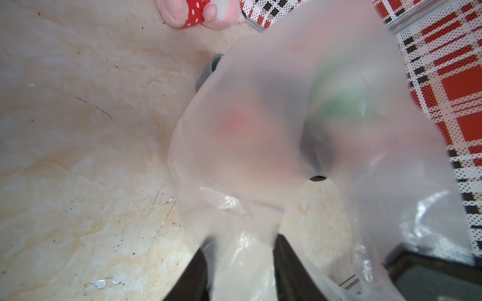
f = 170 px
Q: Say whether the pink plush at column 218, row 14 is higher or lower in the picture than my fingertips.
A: The pink plush at column 218, row 14 is higher in the picture.
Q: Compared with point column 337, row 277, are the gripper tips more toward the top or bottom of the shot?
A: The gripper tips are nearer the top of the shot than point column 337, row 277.
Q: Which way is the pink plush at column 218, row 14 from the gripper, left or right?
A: Left for the pink plush at column 218, row 14.
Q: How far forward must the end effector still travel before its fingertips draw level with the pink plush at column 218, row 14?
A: 36.3 cm.
